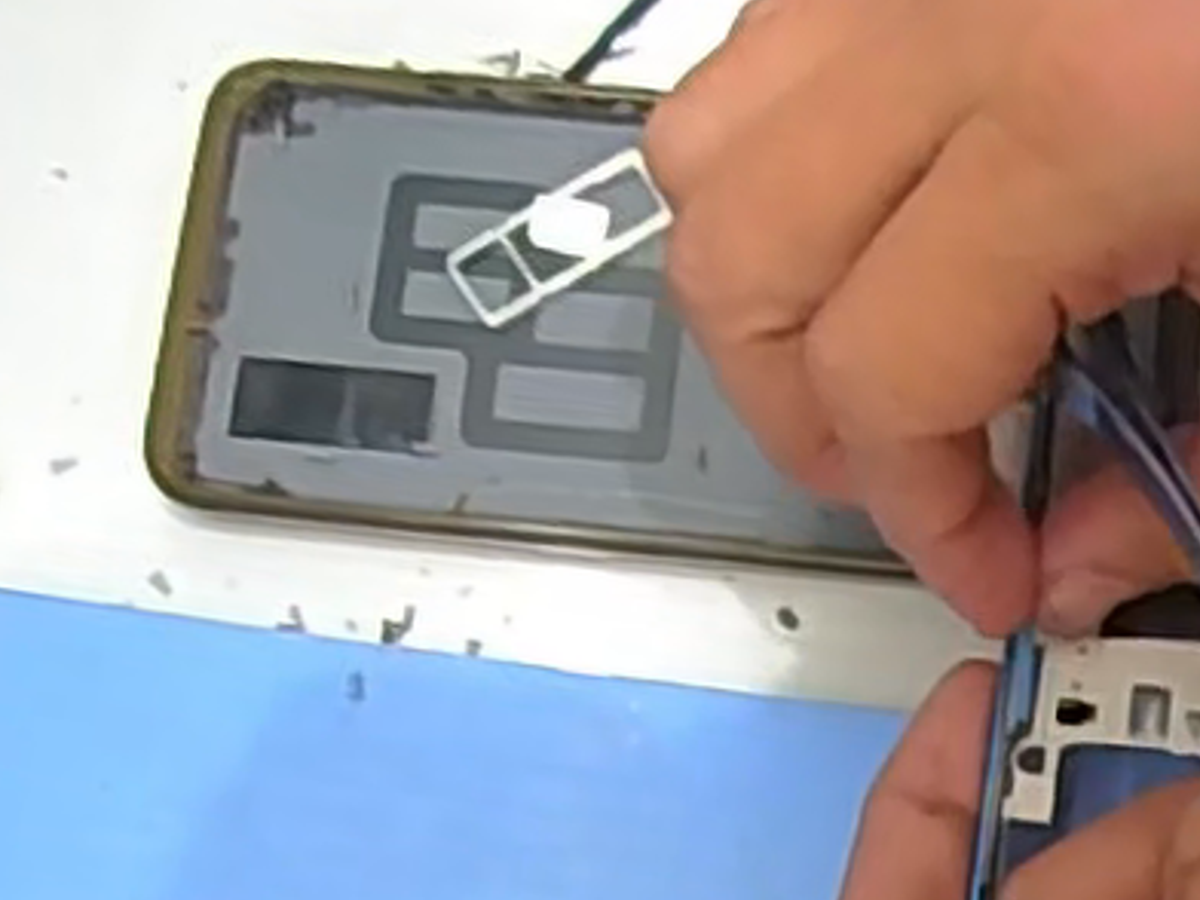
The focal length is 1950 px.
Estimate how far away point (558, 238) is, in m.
0.321
